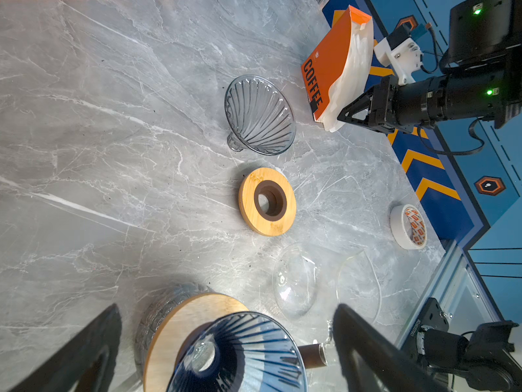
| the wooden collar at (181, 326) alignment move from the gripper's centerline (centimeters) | 3.5 to the left, 7.6 down |
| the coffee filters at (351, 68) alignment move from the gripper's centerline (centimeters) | 22.2 to the right, 9.7 up |
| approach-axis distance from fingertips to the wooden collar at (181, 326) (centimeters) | 4.8 |
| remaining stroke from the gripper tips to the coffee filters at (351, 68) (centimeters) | 37.3 |
